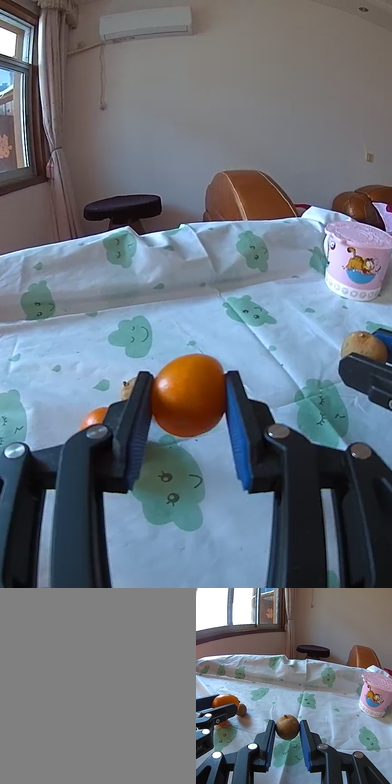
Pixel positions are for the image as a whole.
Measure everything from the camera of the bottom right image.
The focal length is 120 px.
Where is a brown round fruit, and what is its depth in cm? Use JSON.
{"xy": [287, 727], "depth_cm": 11.0}
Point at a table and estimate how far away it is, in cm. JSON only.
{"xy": [324, 683], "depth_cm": 32.7}
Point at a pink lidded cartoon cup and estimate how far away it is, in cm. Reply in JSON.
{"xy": [376, 695], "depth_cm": 20.5}
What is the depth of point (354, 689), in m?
0.312
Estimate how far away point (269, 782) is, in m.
0.120
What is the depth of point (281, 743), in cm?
17.4
